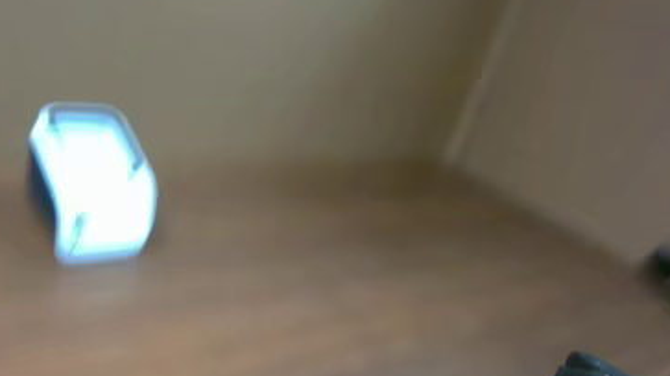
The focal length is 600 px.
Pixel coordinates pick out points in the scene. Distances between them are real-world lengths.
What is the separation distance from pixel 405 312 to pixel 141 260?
0.857 ft

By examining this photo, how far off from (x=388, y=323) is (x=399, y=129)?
1.712 ft

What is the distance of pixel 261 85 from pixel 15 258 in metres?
0.417

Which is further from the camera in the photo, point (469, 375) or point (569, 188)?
point (569, 188)

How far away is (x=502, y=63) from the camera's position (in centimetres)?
107.4

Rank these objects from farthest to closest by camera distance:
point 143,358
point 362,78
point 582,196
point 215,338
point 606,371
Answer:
point 582,196, point 362,78, point 215,338, point 143,358, point 606,371

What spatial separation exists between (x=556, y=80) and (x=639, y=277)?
0.324 meters

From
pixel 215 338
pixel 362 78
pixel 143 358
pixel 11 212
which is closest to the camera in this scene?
pixel 143 358

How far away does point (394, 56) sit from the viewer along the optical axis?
0.943 metres

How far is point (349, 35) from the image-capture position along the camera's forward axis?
859 millimetres

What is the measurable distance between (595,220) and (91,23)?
795 mm

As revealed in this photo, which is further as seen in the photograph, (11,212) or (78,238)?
(11,212)

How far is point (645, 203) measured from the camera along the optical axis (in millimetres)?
940

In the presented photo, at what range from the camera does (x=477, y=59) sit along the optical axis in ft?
3.576

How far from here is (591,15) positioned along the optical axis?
0.967 m

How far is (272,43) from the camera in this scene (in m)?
0.773

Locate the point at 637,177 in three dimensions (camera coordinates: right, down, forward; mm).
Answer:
(437, -15, 945)

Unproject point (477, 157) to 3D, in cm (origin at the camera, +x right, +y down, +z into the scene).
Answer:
(25.0, -5.5, 112.6)

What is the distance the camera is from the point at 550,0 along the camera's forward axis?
1.006 metres

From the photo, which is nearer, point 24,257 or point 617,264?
point 24,257

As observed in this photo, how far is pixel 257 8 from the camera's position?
0.731m

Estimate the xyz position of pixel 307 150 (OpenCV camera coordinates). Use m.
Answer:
(-0.045, -0.058, 0.918)

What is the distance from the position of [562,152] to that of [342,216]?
440mm
